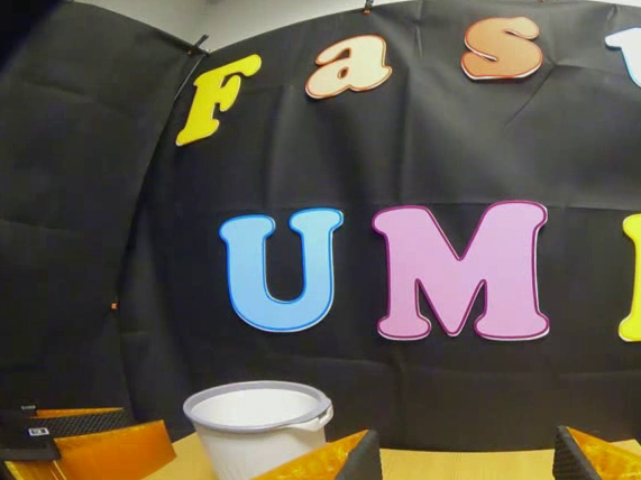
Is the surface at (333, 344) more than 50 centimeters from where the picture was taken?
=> yes
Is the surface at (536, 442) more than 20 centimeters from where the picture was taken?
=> yes
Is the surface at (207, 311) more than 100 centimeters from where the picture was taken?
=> no
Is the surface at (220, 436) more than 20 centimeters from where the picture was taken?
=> yes
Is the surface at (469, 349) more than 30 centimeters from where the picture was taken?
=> yes
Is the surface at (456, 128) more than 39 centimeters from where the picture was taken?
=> yes
